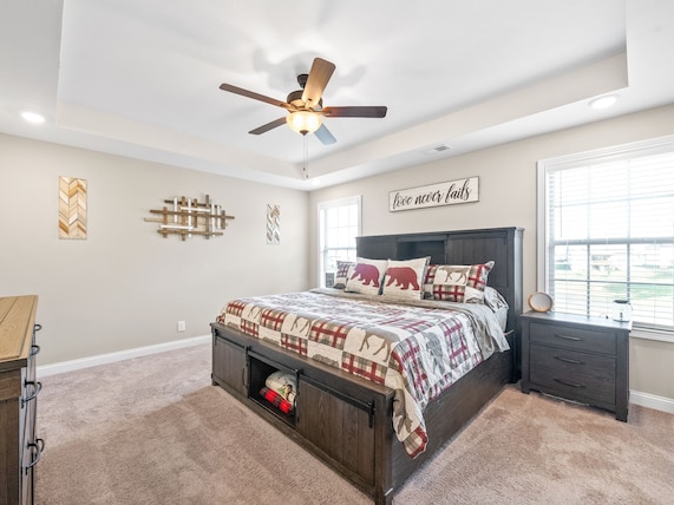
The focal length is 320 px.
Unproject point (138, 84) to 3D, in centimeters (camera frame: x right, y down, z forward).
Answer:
(-166, -140, 262)

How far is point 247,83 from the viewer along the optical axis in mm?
2628

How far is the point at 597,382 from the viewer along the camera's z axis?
2502mm

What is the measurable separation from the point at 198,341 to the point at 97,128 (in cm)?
279

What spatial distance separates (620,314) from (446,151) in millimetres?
2197

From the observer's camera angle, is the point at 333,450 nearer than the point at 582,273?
Yes

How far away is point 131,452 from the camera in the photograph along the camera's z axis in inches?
78.9

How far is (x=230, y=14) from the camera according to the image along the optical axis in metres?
1.90

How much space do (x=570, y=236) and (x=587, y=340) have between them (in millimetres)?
1017

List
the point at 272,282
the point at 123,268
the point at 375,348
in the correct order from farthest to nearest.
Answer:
1. the point at 272,282
2. the point at 123,268
3. the point at 375,348

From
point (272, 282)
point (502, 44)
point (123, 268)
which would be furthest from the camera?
point (272, 282)

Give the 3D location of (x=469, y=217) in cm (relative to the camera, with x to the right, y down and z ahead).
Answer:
(152, -40, 371)

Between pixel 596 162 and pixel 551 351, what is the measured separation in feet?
5.63

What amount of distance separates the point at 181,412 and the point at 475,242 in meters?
3.20

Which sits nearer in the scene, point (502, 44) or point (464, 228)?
point (502, 44)

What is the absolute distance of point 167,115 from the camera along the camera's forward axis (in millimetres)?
3196

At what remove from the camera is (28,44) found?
1.79 metres

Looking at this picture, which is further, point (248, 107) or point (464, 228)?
point (464, 228)

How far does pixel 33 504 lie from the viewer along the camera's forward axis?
4.92 feet

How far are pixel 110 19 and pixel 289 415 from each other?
2.83 meters

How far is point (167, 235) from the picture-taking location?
4.03 m

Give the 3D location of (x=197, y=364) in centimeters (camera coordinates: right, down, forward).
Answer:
(-157, 126, 355)

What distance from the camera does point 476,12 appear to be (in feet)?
6.27
